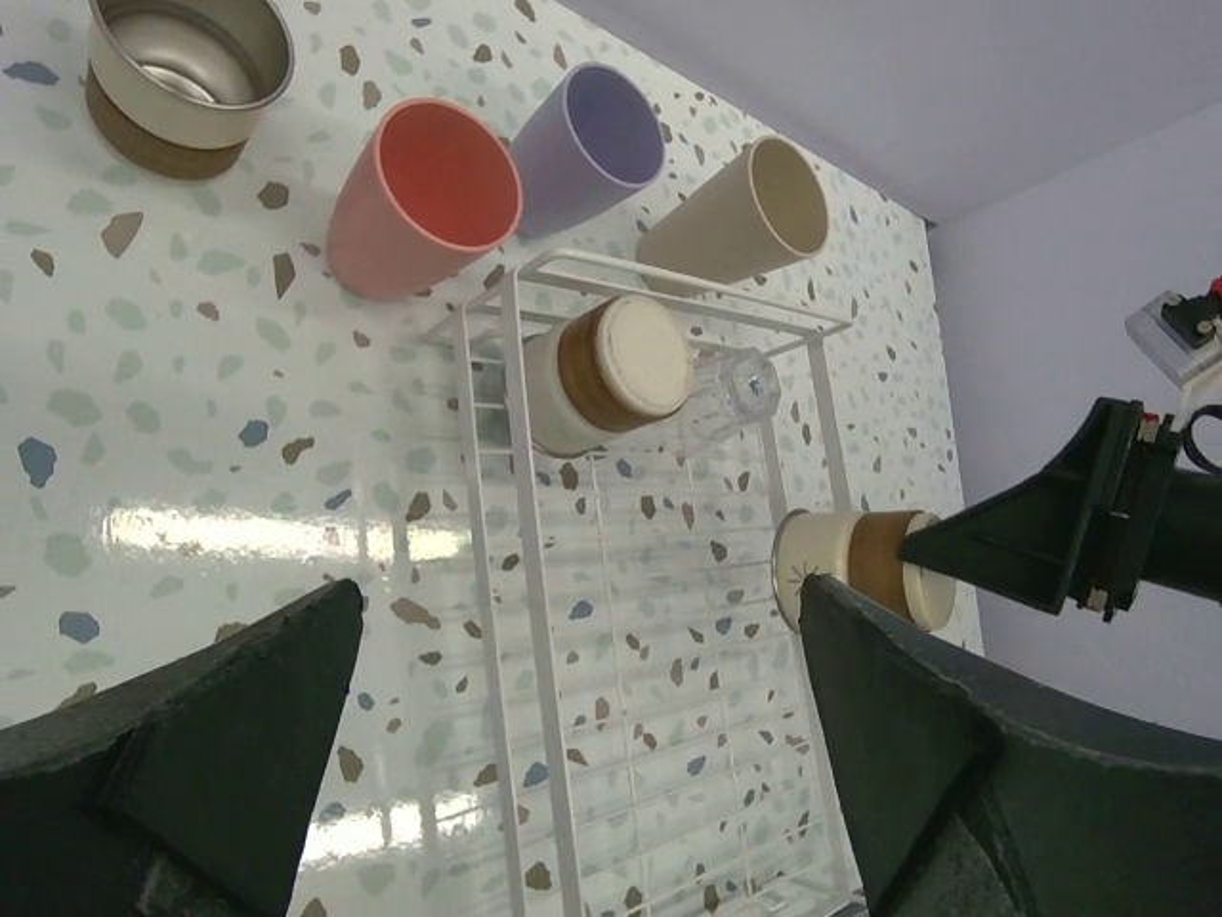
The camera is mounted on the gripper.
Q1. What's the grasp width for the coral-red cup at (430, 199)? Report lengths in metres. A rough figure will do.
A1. about 0.07 metres

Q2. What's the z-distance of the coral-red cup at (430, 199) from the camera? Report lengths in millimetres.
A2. about 407 millimetres

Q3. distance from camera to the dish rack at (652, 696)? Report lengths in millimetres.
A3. about 510 millimetres

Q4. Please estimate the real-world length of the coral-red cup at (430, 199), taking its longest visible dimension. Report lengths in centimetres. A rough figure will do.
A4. about 11 centimetres

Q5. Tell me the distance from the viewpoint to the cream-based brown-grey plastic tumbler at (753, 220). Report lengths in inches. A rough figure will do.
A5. about 19 inches

